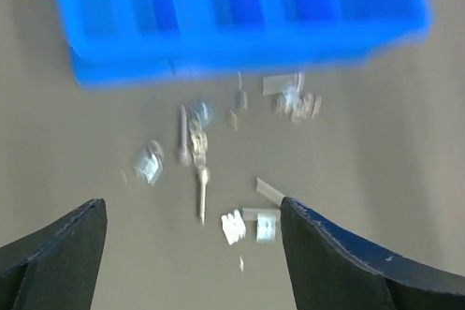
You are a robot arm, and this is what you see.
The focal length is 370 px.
Query: Please report the left/right offset of the blue tray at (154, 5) from the gripper. Answer in mm. Digits only. Use signs: + is left.
Result: +37
Query: what's the forward distance to the blue tray from the fingertips along the gripper's pointing direction
Answer in mm. Digits only.
Result: 256
